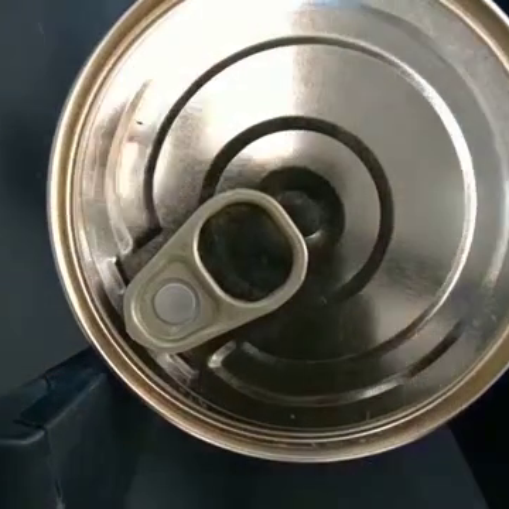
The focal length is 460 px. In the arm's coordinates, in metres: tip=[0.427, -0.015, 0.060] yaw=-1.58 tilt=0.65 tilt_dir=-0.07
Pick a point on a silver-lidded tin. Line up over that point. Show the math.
Silver-lidded tin: at (355, 115)
Spot straight below the gripper: (300, 333)
Gap right in the picture ≈ 0.007 m
Gap up in the picture ≈ 0.035 m
Picture right, in the arm's axes = (cos(yaw), sin(yaw)) = (cos(-1.58), sin(-1.58)) = (-0.009, -1.000)
Picture up, in the arm's axes = (-sin(yaw), cos(yaw)) = (1.000, -0.009)
Move = gap right × picture right + gap up × picture up = 0.007 × (-0.009, -1.000) + 0.035 × (1.000, -0.009) = (0.035, -0.007) m
Target = tip + move = (0.427, -0.015) + (0.035, -0.007) = (0.462, -0.022) m
Distance to move = √(0.035² + (-0.007)²) = 0.036 m
Lined up already (within 0.02 m)? 0.036 ≥ 0.02, so no
